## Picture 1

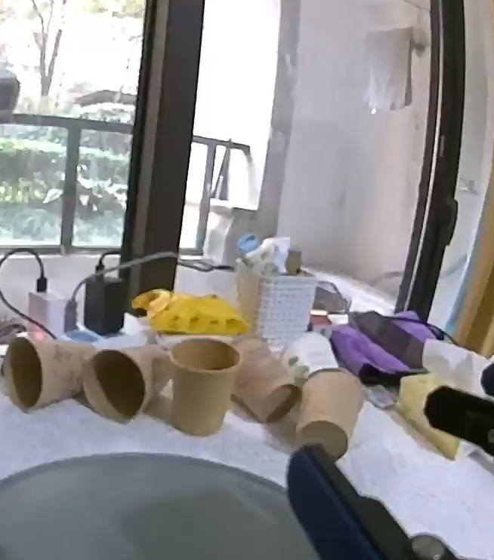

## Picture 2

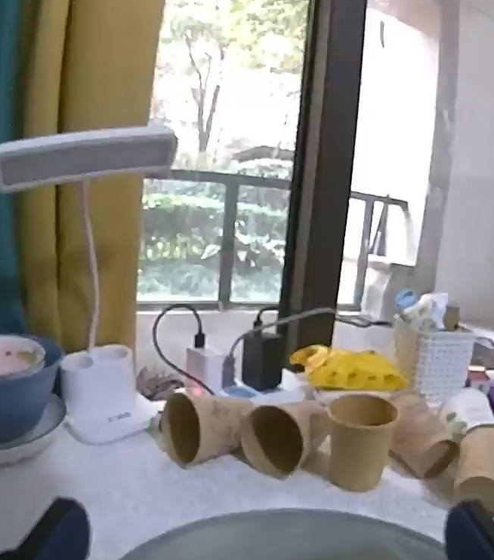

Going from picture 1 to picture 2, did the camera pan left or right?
left

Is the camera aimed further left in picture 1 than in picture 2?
no

